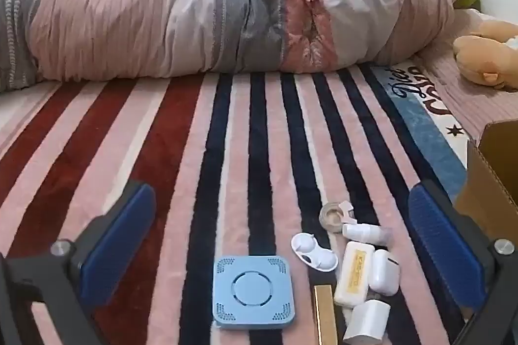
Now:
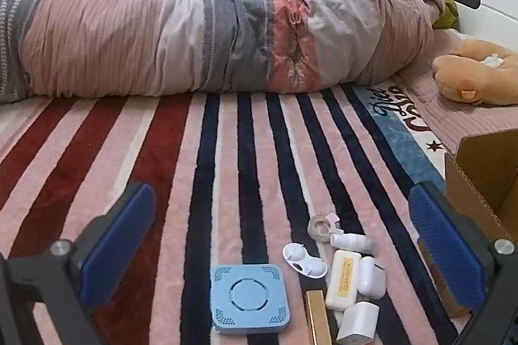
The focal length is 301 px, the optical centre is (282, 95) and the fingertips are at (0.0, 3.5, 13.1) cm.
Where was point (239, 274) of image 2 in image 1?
[243, 266]
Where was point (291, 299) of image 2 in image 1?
[298, 294]
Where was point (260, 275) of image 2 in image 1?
[265, 268]
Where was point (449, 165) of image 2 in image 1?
[471, 153]
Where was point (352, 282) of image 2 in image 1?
[364, 277]
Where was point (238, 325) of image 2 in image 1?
[240, 321]
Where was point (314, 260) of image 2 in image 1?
[324, 252]
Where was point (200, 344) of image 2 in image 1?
[200, 340]
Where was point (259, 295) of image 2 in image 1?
[264, 289]
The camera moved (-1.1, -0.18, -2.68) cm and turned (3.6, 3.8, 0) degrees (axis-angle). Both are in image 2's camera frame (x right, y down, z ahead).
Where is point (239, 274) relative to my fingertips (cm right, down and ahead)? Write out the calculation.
Match in image 1: (243, 266)
Lens distortion: too large to triangulate
Depth by eye ≈ 28.6 cm
Right of the camera ≈ -4.8 cm
Down from the camera ≈ 19.7 cm
From the fingertips = (right, down, depth) - fingertips = (-4.8, 19.7, 28.6) - (0.0, 3.5, 13.1) = (-4.8, 16.2, 15.5) cm
If I closed now, would that point be between the fingertips? no
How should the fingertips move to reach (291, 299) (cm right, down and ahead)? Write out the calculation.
Match in image 1: (298, 294)
Lens distortion: too large to triangulate
Depth by eye ≈ 28.7 cm
Right of the camera ≈ 1.0 cm
Down from the camera ≈ 23.4 cm
From the fingertips = (right, down, depth) - fingertips = (1.0, 23.4, 28.7) - (0.0, 3.5, 13.1) = (1.0, 19.9, 15.6) cm
If I closed now, would that point be between the fingertips? no
